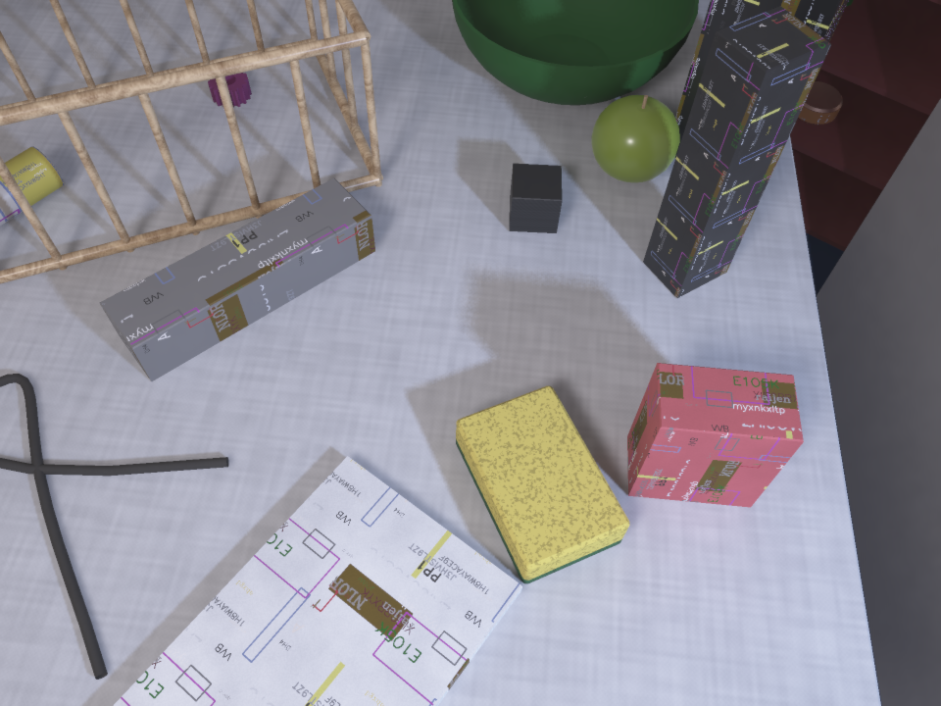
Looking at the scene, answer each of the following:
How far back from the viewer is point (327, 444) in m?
0.49

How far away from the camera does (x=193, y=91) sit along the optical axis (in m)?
0.67

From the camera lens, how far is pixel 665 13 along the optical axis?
0.68 metres

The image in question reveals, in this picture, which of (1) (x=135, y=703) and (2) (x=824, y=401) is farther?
(2) (x=824, y=401)

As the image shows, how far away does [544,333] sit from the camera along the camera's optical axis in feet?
1.78

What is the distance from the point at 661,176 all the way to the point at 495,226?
0.458ft

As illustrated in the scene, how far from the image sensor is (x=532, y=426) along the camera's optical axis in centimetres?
47.1

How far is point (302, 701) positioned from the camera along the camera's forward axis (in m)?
0.40

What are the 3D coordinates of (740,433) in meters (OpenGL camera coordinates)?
(0.135, -0.041, -0.406)

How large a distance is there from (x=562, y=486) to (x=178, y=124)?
1.402ft

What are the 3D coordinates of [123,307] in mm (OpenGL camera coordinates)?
(-213, 28, -497)

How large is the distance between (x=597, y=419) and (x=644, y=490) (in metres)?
0.06

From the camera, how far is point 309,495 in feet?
1.55

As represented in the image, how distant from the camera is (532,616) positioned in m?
0.44

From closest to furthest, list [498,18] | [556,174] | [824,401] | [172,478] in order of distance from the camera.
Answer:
1. [172,478]
2. [824,401]
3. [556,174]
4. [498,18]

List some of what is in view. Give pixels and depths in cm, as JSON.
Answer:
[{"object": "bowl", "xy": [574, 44], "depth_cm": 70.5}, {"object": "sponge", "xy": [539, 483], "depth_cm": 45.1}]

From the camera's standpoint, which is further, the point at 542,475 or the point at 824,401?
the point at 824,401

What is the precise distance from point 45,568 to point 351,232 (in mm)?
270
